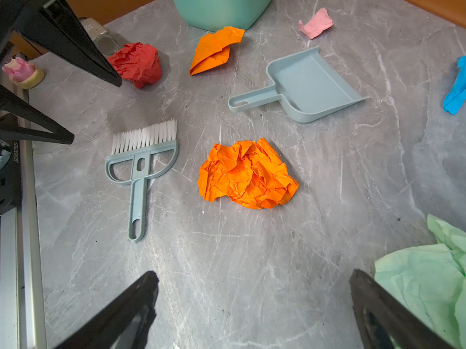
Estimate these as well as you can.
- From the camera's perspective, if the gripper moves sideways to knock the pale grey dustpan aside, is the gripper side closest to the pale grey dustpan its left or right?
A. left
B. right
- B
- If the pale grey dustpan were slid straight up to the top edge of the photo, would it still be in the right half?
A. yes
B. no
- A
